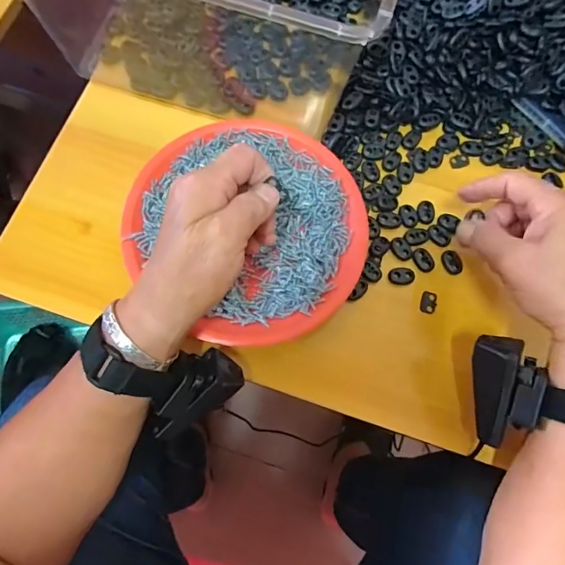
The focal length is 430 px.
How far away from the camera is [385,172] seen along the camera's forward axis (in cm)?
39.9

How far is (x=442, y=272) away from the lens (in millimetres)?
377

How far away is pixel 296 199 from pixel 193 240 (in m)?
0.158

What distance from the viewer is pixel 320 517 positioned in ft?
2.538

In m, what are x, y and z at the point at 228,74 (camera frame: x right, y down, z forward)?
(-0.053, -0.200, 0.413)

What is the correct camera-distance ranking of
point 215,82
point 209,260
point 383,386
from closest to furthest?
point 209,260
point 383,386
point 215,82

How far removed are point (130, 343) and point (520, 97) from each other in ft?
1.359

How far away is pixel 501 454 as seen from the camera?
0.330 m

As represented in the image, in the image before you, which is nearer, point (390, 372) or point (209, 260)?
point (209, 260)

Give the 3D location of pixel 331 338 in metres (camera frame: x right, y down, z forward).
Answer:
(0.042, 0.049, 0.378)

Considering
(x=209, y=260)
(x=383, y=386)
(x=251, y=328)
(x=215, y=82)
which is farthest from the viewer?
(x=215, y=82)

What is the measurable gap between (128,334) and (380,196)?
251 millimetres

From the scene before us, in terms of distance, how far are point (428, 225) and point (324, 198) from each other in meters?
0.097

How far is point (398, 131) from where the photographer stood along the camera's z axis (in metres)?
0.414

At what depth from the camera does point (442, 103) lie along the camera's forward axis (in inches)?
16.36

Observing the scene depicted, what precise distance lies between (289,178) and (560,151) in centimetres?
25.9

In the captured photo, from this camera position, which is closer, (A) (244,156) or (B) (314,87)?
(A) (244,156)

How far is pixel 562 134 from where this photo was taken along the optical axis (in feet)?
1.346

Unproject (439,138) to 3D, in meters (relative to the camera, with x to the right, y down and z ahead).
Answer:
(0.146, -0.135, 0.413)

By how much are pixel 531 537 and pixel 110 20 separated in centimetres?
55.1

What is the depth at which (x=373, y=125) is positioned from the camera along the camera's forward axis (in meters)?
0.406

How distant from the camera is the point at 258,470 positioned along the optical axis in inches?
36.82

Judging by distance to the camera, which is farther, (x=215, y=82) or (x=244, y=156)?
(x=215, y=82)
